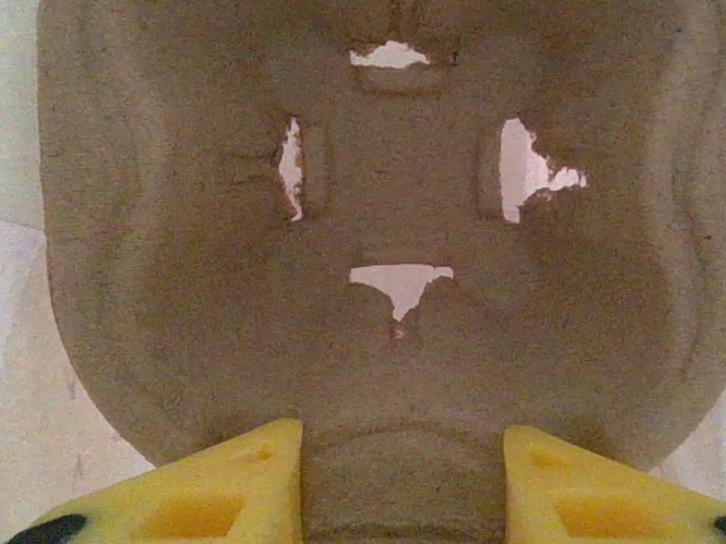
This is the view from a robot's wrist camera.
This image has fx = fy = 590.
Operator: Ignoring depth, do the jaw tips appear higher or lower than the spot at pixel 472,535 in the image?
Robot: The jaw tips are higher in the image.
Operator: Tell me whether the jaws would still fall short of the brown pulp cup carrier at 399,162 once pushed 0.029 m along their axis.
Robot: yes
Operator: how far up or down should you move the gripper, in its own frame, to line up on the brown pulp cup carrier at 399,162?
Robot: Jog 0.032 m up.
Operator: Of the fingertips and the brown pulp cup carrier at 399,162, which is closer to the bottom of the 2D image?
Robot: The fingertips are nearer the bottom of the 2D image than the brown pulp cup carrier at 399,162.
